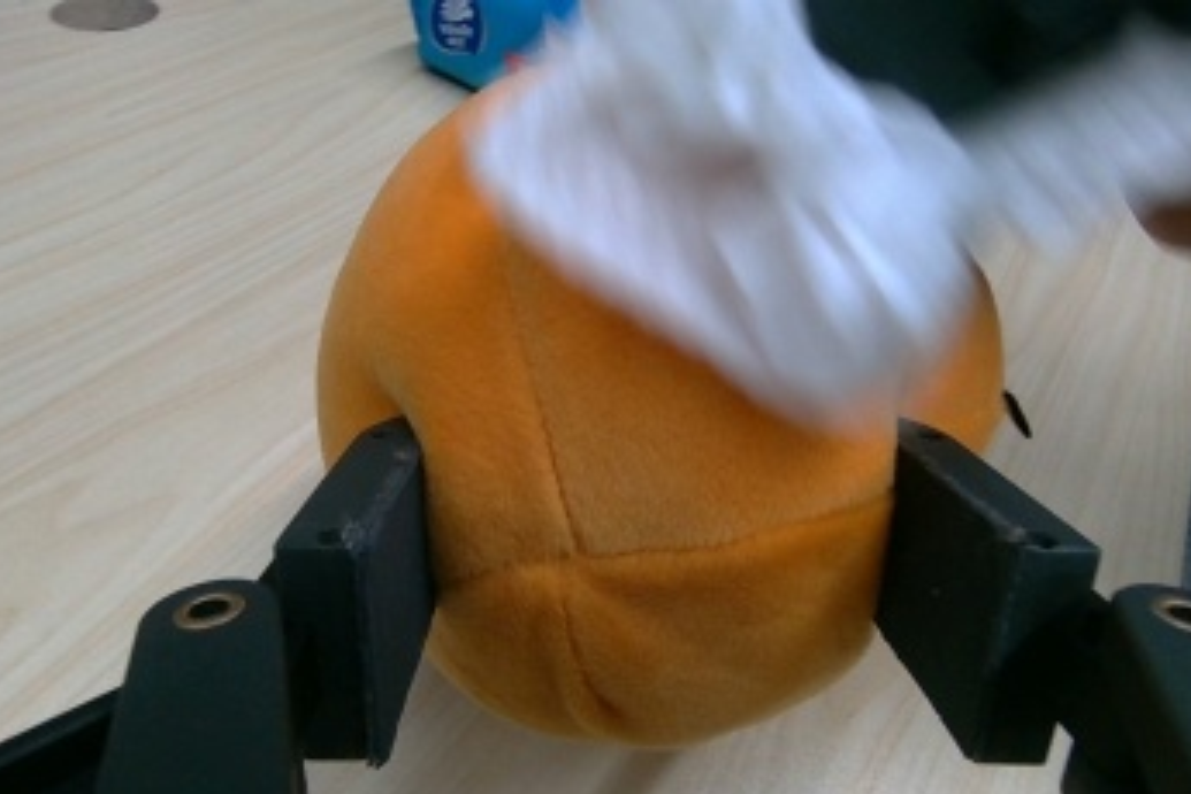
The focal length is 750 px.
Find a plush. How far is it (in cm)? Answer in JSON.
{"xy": [657, 523], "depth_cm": 8.1}
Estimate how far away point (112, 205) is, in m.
0.276
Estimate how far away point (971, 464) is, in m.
0.085
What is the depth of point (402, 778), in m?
0.158
